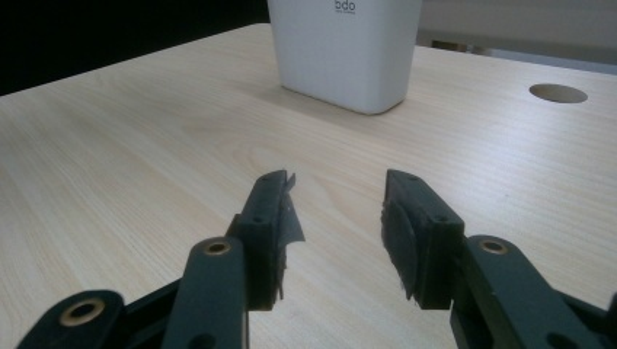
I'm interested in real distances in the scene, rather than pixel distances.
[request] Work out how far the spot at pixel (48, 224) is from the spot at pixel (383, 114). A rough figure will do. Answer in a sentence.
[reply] I'd say 28 cm.
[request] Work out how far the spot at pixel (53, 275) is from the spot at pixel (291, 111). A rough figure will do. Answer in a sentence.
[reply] I'd say 23 cm.
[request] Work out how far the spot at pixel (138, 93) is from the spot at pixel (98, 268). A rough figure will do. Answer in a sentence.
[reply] I'd say 27 cm.
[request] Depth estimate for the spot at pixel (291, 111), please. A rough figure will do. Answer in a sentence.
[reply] It's about 32 cm away.
